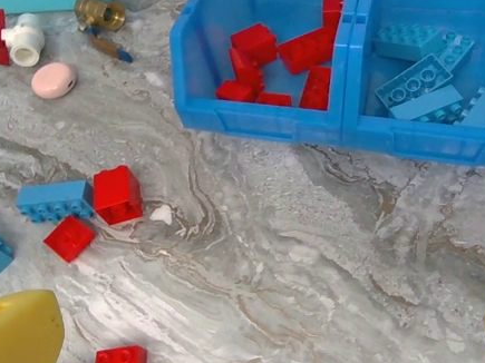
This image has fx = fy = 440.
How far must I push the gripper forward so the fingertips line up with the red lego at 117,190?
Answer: approximately 25.6 cm
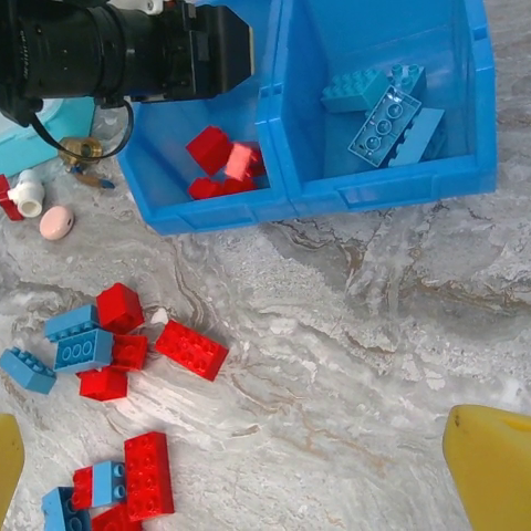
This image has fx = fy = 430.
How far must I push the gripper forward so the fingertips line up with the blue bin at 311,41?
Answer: approximately 41.7 cm
